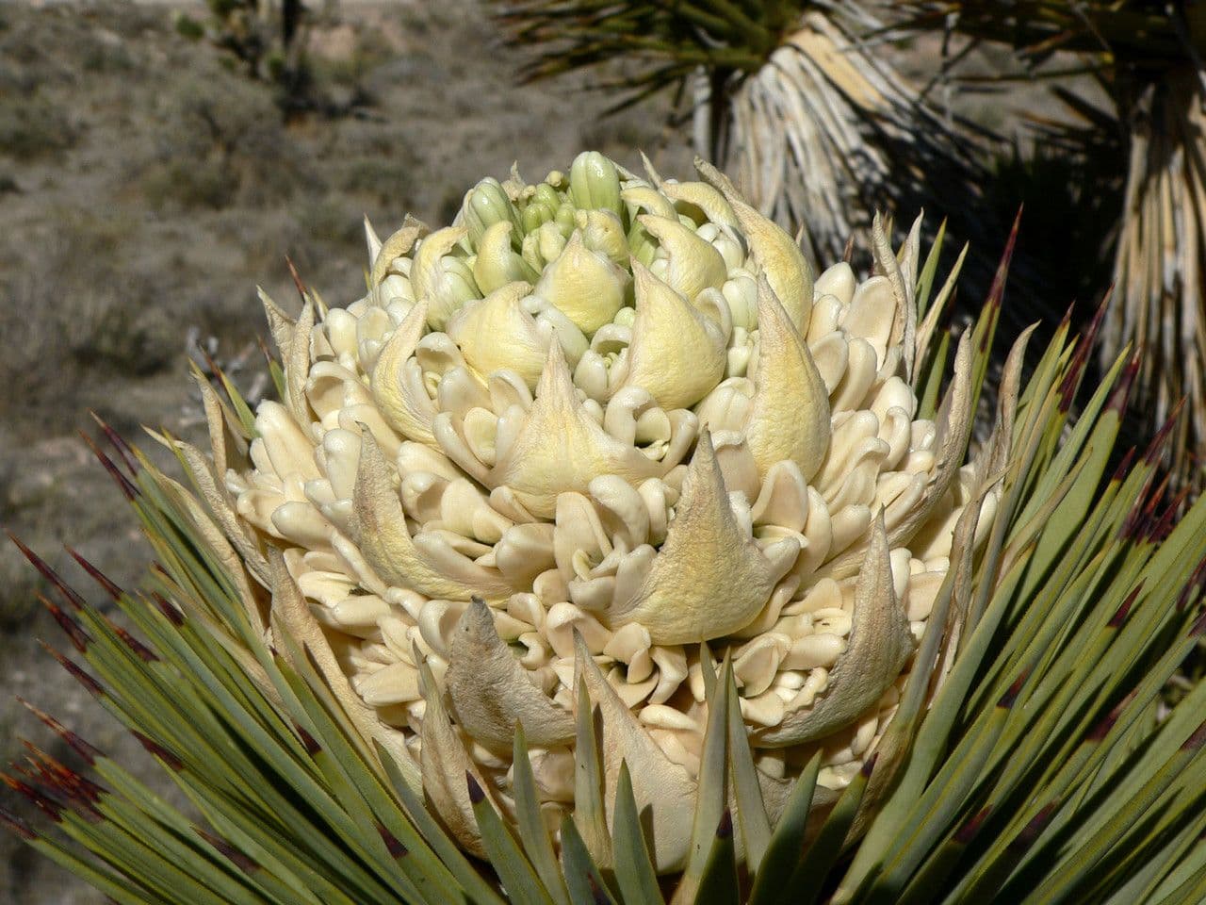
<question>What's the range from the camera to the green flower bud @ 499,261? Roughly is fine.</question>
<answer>around 434 millimetres</answer>
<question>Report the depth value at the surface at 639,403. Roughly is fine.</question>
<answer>around 406 millimetres</answer>
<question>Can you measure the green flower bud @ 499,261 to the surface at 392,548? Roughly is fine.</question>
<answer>around 83 millimetres</answer>
